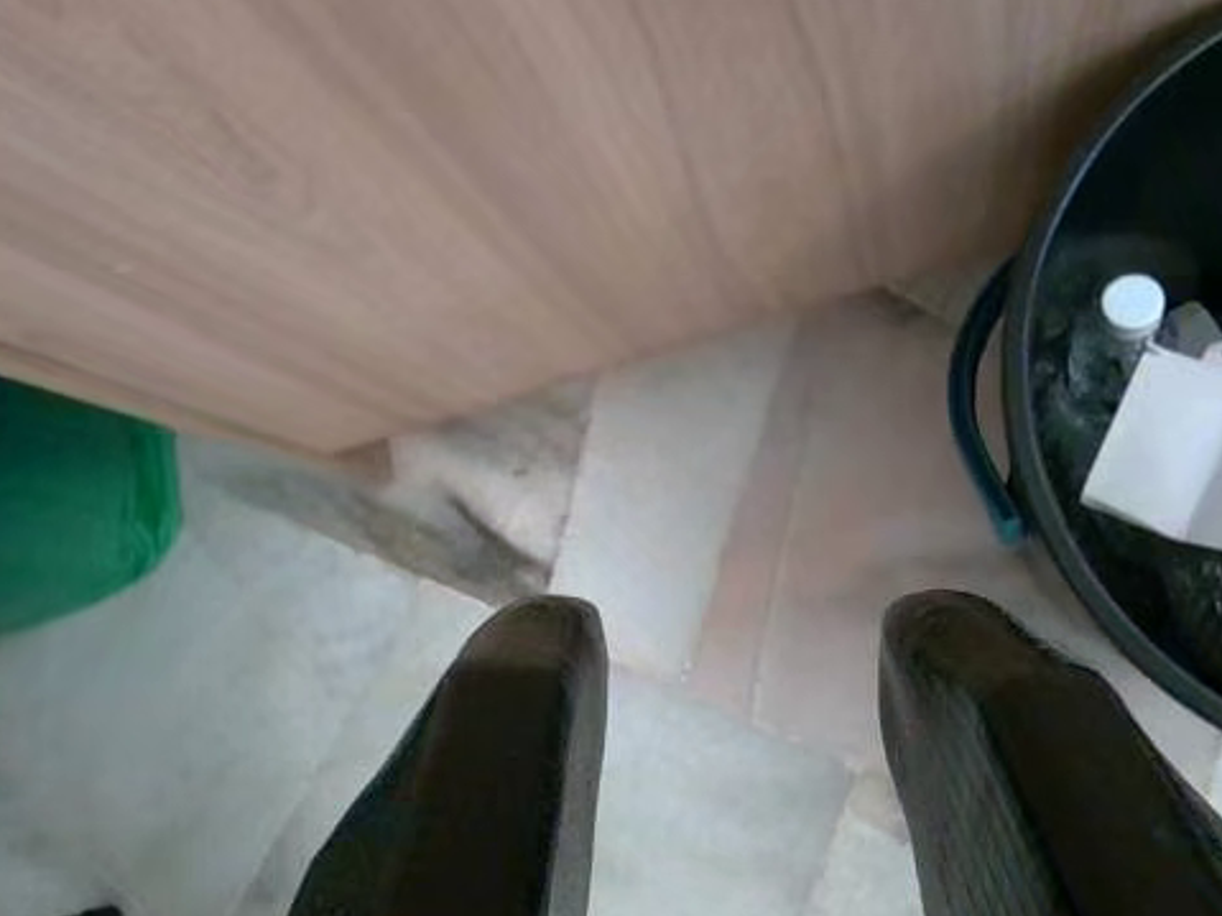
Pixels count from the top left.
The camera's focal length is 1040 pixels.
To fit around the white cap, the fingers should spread 3.3cm.
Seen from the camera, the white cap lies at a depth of 50.6cm.
